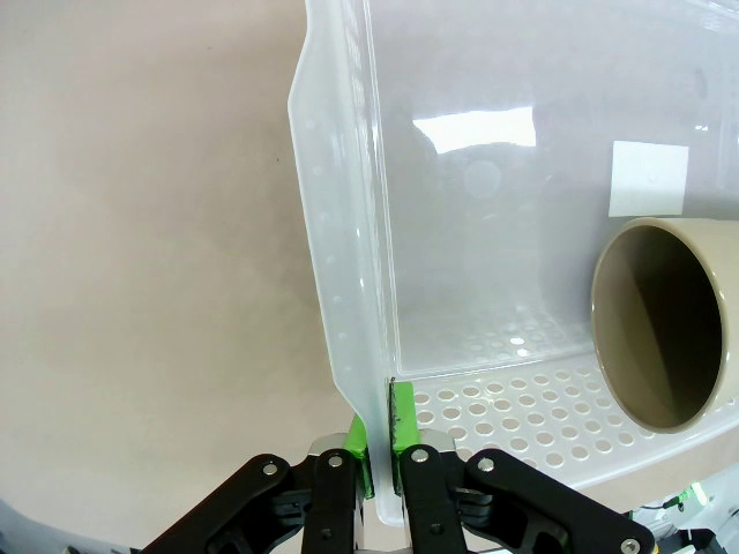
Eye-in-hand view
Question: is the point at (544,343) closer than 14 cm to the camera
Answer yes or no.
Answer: no

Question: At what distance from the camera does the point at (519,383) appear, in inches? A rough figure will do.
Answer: 8 in

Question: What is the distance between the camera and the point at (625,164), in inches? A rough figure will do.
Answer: 6 in

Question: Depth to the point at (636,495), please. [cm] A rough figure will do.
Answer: 28 cm

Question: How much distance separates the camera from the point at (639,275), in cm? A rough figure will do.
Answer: 18 cm

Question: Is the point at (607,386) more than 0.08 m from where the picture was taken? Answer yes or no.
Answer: yes

